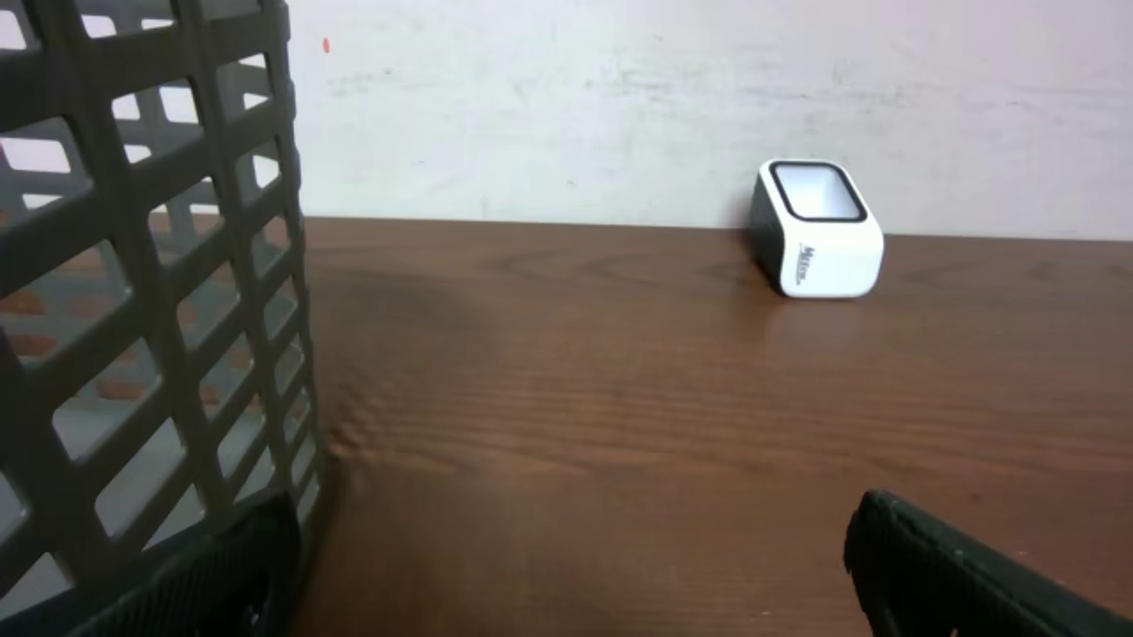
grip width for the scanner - 12 cm.
